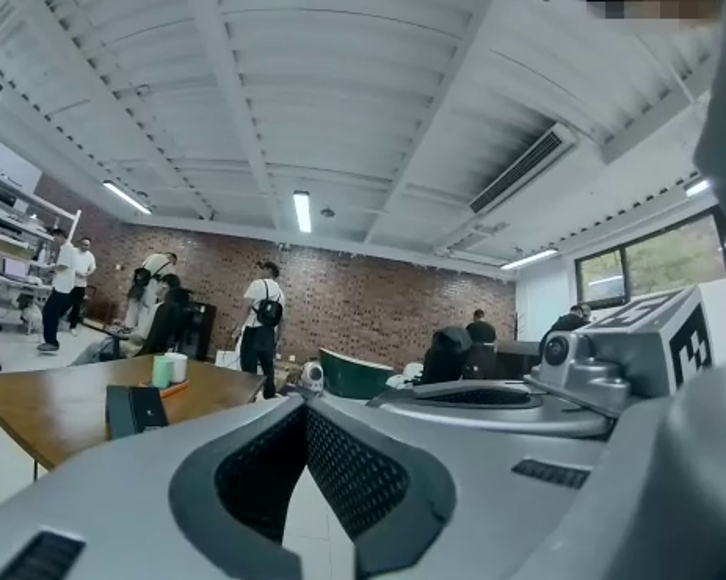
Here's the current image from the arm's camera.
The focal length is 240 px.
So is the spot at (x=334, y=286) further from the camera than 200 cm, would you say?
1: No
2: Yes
2: Yes

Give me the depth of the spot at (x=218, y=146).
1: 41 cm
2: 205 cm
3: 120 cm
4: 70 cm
2: 205 cm

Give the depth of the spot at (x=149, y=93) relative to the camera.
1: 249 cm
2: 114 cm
2: 114 cm

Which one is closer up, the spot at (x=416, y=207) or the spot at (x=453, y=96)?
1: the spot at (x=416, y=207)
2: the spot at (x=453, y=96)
2: the spot at (x=453, y=96)

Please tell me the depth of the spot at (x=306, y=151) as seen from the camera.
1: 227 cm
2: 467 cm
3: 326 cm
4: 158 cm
1: 227 cm

